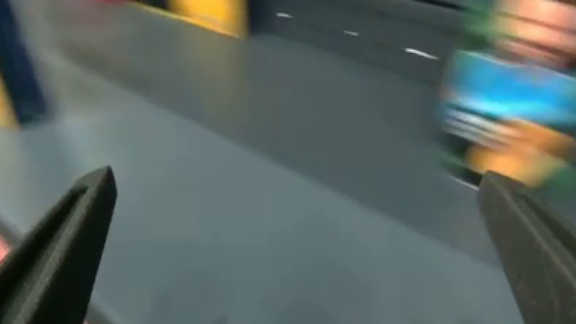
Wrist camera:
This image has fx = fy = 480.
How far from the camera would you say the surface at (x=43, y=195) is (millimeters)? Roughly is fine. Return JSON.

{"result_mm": 236}

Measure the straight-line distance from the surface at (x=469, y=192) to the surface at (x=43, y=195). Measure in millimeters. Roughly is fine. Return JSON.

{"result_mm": 216}

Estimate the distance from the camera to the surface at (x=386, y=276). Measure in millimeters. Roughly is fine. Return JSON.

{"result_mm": 201}

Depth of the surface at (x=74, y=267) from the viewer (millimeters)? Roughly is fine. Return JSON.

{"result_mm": 92}

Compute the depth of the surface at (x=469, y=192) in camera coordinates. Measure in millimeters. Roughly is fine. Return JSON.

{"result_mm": 244}

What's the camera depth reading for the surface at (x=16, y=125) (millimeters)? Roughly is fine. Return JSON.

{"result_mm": 281}

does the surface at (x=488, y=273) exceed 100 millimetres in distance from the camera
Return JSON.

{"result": true}

